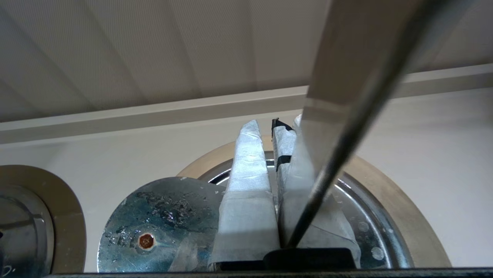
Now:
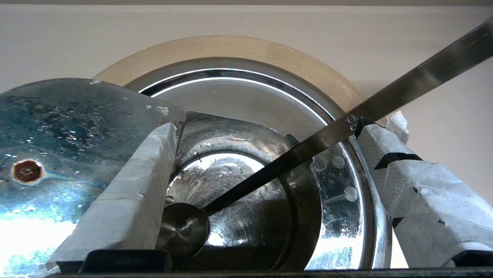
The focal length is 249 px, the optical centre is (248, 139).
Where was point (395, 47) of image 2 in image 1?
[389, 133]
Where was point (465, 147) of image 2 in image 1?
[464, 212]
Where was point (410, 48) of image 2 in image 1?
[402, 133]
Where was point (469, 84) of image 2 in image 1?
[458, 157]
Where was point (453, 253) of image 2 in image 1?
on the gripper
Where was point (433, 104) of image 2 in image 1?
[429, 177]
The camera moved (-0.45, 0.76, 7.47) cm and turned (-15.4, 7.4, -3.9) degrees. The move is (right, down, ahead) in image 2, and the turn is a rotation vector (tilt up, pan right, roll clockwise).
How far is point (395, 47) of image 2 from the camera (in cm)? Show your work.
Same point in image 1: (389, 133)
Lens distortion: small
Corrected for the turn = (389, 133) rotated by (15.4, -7.4, 3.9) degrees = (356, 75)
Parallax in x = 356 - 395 = -39 px
Pixels from centre = 356 - 248 = 108 px
Depth = (focal length × move right - pixels from centre × move ahead) / parallax = (249 × (-0.45) - 108 × 7.47) / (-39) = (-112.05 - 806.76) / (-39) = -918.81 / (-39) = 23.6 cm
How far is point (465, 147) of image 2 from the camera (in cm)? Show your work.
Same point in image 1: (464, 212)
Lens distortion: small
Corrected for the turn = (464, 212) rotated by (15.4, -7.4, 3.9) degrees = (403, 151)
Parallax in x = 403 - 465 = -62 px
Pixels from centre = 403 - 248 = 155 px
Depth = (focal length × move right - pixels from centre × move ahead) / parallax = (249 × (-0.45) - 155 × 7.47) / (-62) = (-112.05 - 1157.85) / (-62) = -1269.9 / (-62) = 20.5 cm
